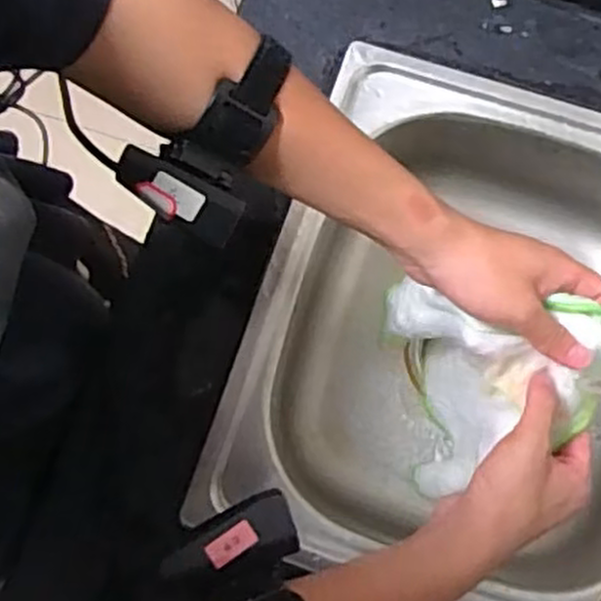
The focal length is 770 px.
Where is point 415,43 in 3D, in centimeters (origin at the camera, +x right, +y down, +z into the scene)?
(9.6, -21.5, 62.4)

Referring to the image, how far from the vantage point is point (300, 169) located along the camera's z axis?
0.410 metres

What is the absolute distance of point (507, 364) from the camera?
1.589ft

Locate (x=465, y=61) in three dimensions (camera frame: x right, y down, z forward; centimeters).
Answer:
(13.9, -20.0, 62.3)

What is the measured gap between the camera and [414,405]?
2.340 feet

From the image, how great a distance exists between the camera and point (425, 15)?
623 mm

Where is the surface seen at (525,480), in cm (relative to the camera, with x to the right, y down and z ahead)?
(12.7, 10.0, 43.7)

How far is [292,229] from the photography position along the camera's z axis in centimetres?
59.7

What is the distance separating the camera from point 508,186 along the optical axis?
0.691 meters

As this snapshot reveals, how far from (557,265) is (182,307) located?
444mm

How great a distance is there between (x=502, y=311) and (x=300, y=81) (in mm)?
173

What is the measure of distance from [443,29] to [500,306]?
29.5cm

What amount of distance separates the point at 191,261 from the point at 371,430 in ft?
0.846

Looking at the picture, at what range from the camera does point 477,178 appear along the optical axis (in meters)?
0.694

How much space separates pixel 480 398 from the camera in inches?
20.32

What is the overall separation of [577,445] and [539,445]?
0.051 meters

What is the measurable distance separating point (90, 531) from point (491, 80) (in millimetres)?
467

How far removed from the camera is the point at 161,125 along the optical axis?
1.302 feet
